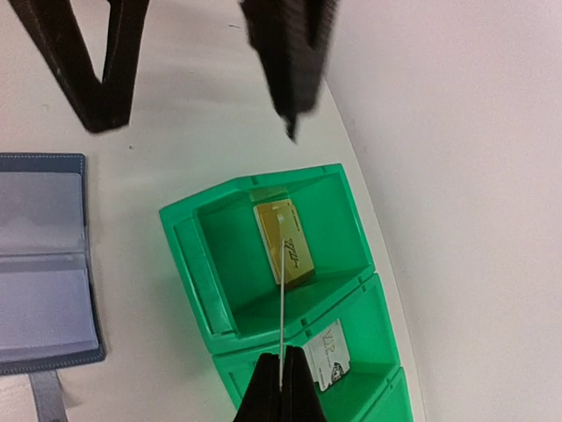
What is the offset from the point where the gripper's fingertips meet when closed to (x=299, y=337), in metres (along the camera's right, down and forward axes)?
(0.018, 0.040, 0.115)

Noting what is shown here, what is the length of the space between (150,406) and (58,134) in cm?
23.1

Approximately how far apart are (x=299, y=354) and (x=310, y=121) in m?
0.394

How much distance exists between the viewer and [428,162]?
0.430 meters

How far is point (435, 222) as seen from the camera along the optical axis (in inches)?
17.40

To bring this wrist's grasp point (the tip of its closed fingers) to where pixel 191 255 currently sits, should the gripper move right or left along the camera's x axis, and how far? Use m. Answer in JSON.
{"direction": "left", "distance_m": 0.061}

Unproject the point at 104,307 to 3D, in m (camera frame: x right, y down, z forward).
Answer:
(-0.127, 0.072, 0.194)

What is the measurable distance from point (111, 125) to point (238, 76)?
0.300 metres

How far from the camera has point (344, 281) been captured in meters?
0.272

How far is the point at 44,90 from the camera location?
192 millimetres

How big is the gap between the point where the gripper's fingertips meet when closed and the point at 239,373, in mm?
140

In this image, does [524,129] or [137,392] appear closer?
[137,392]

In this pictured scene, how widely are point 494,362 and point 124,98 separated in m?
0.616

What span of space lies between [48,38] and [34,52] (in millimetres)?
213

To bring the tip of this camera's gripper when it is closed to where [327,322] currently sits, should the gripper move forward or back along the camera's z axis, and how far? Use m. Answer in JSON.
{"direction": "forward", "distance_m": 0.140}

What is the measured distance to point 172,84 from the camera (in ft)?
0.940

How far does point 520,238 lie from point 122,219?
504 mm

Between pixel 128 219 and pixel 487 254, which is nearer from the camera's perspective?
pixel 128 219

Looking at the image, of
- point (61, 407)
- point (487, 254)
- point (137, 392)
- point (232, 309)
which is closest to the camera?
point (61, 407)

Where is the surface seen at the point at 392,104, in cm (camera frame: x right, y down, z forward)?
(19.2, -17.6, 45.0)

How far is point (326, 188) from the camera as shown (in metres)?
0.313

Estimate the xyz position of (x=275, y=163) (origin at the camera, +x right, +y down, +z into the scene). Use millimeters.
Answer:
(1, -57, 359)

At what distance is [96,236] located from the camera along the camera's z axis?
20.4 cm

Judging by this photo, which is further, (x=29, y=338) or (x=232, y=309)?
(x=232, y=309)

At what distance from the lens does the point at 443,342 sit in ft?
1.508

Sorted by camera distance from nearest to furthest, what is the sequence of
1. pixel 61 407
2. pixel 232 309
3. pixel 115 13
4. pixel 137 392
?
pixel 115 13 → pixel 61 407 → pixel 137 392 → pixel 232 309

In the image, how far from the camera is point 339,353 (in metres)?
0.311
